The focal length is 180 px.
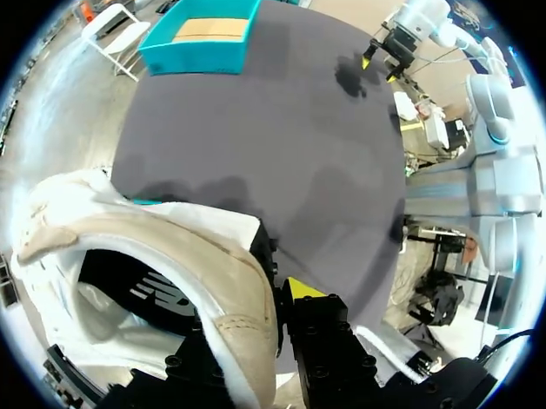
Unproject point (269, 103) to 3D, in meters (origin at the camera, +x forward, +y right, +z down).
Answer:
(0.465, -0.008, -0.285)

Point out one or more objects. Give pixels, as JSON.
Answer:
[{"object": "dark insole", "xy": [142, 287]}, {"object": "shoe", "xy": [185, 256]}]

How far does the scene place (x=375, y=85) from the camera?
0.559 metres

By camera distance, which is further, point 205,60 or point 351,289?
point 351,289

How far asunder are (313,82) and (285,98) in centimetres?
13.1

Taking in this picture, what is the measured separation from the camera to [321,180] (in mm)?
492

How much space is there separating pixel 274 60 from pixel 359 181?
1.596ft

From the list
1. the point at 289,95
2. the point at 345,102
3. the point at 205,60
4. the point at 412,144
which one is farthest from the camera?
the point at 412,144

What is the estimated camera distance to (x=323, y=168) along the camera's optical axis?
19.45 inches

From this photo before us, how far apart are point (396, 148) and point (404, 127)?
160.1 cm

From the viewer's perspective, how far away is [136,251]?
0.067 meters

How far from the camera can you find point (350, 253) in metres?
0.510

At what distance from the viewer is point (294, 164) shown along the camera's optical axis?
476 millimetres

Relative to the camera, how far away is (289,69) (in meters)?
0.480

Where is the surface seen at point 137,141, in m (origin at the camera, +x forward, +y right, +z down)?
(0.386, -0.373, -0.176)

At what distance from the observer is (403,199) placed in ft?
1.858

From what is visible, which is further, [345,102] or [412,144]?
[412,144]

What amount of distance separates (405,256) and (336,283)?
1626mm
